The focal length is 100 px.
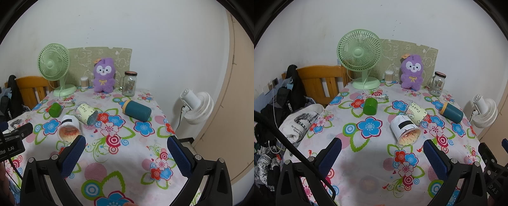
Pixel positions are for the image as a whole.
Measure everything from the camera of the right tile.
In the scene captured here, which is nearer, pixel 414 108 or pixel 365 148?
pixel 365 148

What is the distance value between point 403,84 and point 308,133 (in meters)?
0.545

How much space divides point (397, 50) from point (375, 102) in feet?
1.334

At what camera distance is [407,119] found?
270mm

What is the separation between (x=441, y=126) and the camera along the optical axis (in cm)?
33.2

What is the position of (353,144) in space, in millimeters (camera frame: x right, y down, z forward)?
(-84, 100, 265)

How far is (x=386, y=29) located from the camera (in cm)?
44.5

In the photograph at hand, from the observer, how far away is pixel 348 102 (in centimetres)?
43.1

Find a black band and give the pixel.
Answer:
(405, 124)

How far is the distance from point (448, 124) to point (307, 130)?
2.251 feet

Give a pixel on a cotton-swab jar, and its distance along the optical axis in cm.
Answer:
(389, 77), 59.9 cm

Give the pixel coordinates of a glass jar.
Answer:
(438, 84)

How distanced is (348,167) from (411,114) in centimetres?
24.9

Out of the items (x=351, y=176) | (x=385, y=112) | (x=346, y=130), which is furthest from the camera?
(x=385, y=112)

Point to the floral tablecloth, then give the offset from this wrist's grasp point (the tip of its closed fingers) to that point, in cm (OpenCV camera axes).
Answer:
(365, 158), offset (-4.4, 9.3, 10.3)

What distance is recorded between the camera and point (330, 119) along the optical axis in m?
0.334

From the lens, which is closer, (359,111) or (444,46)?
(359,111)

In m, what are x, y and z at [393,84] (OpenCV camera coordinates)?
(0.077, -0.171, 0.614)

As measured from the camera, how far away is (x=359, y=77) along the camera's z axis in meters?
0.662

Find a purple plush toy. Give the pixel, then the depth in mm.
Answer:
[412, 73], 513 mm

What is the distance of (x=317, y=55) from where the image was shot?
55.9cm

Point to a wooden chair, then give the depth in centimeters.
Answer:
(320, 82), 69.5 centimeters

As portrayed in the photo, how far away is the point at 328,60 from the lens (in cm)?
58.8
